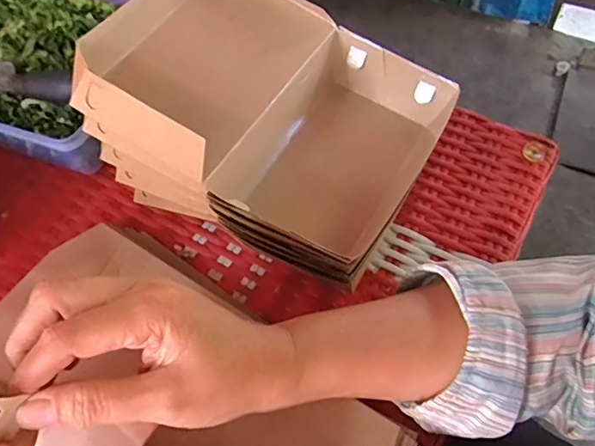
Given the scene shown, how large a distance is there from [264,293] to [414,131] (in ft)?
0.607

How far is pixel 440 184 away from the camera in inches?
17.15

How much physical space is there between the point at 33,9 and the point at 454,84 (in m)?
0.363

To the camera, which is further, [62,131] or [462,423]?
[62,131]

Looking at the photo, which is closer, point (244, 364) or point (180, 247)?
point (244, 364)

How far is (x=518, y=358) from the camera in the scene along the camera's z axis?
0.287 metres

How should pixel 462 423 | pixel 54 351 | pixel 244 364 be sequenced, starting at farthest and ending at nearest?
pixel 462 423 → pixel 244 364 → pixel 54 351

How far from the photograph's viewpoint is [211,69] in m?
0.383

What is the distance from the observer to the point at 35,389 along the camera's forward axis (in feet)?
0.715

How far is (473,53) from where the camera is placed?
58.36 inches

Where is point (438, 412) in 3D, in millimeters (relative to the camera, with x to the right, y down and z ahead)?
(84, 113, 303)

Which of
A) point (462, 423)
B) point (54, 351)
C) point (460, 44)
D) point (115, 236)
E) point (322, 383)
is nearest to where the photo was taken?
point (54, 351)

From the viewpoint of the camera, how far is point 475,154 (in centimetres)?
44.8

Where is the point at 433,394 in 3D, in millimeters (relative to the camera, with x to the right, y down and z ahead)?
(82, 102, 303)

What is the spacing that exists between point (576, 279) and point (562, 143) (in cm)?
126.3

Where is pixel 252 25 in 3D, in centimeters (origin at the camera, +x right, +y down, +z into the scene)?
(-3.5, -15.7, 40.4)

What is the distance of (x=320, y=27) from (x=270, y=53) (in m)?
0.048

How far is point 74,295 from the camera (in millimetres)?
232

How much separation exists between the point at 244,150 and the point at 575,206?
1.208 meters

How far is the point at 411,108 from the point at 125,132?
0.741ft

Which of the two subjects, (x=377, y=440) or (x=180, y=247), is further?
(x=180, y=247)

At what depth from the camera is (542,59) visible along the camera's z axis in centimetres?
152.0

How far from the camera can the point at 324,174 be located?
40.4 centimetres
